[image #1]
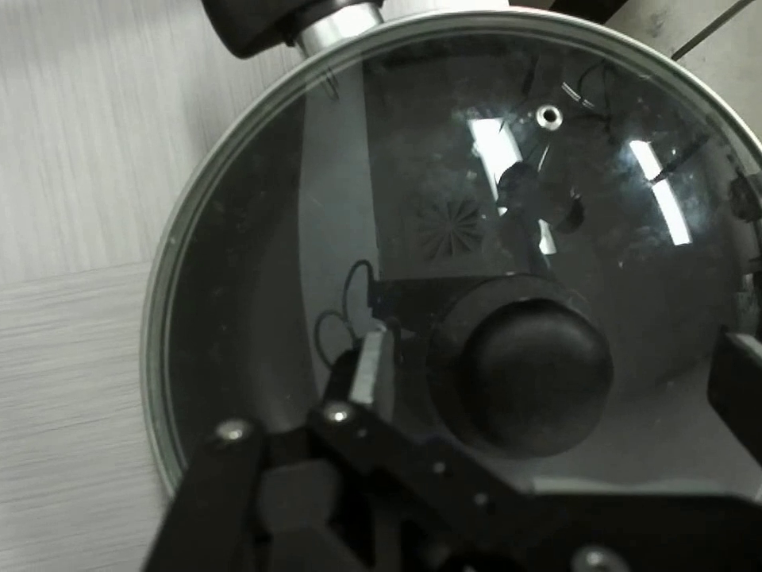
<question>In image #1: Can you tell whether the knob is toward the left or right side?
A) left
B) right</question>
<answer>B</answer>
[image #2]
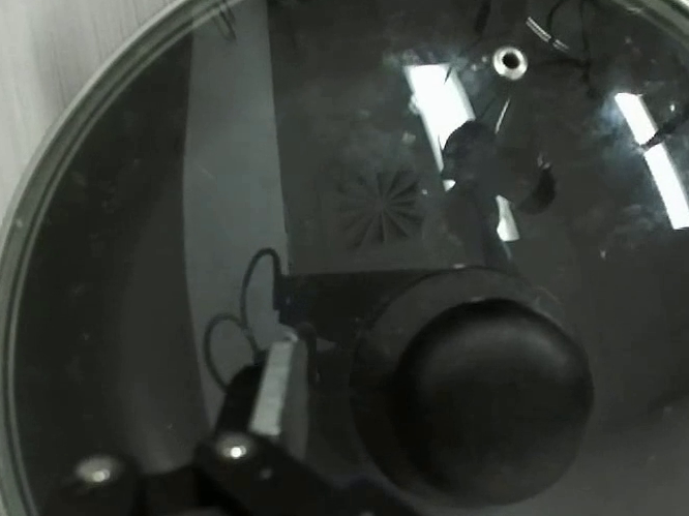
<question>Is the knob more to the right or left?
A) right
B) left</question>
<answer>A</answer>
